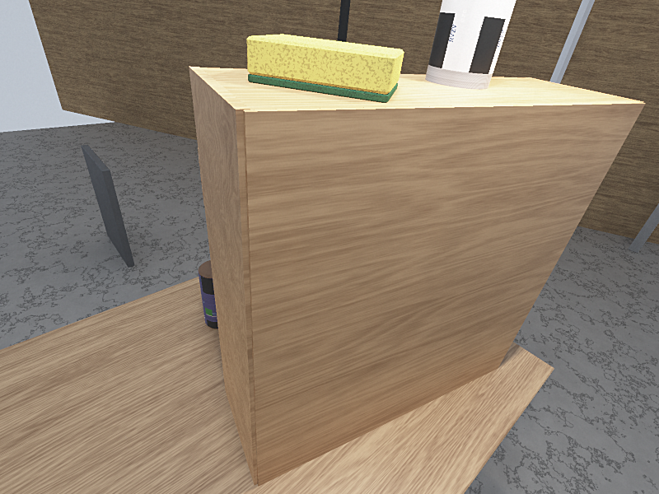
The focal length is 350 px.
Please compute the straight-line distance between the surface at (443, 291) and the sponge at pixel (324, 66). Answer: 28.5 cm
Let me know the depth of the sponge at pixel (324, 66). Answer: 26.2 cm
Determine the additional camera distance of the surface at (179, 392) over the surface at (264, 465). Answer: 12.5 cm
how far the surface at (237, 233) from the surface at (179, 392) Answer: 42.9 cm
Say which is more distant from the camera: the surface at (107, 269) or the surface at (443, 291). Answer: the surface at (107, 269)
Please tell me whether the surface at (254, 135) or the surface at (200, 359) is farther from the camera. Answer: the surface at (200, 359)
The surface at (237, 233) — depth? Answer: 26.6 cm
